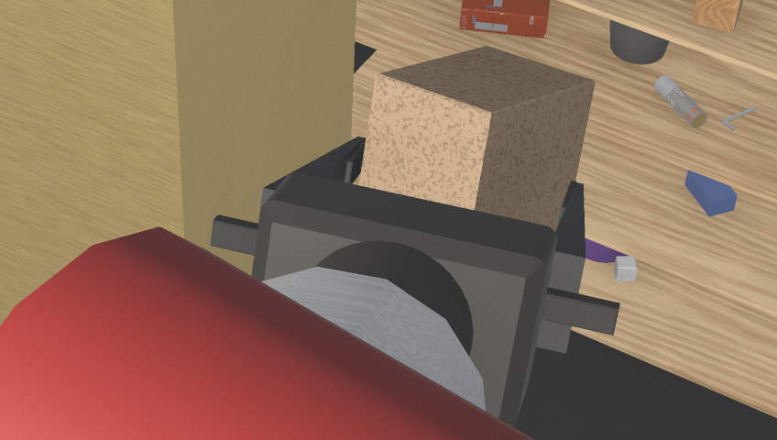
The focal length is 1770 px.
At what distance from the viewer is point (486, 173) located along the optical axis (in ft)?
1.981

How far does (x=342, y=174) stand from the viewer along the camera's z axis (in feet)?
1.986

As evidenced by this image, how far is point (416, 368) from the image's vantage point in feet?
1.315

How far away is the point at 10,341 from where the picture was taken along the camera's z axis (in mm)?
358

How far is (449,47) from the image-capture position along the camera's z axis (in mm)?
1812

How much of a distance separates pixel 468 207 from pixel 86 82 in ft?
3.020

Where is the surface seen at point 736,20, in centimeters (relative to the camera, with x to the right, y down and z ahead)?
(31.8, -18.2, 162.0)

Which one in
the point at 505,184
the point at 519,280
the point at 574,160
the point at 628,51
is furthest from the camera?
the point at 628,51

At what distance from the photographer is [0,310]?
5.764 ft

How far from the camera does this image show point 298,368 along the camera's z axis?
0.352 metres

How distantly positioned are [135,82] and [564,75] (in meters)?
0.843

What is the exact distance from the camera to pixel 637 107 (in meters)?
1.753

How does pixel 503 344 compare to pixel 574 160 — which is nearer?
pixel 503 344

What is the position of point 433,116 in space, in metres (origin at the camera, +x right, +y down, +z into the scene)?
(0.016, -0.035, 0.607)

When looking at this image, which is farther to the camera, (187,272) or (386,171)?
(386,171)

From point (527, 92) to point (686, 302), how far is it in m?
1.358

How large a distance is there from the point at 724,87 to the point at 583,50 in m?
0.148

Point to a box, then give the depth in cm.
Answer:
[478,133], 59.8 cm
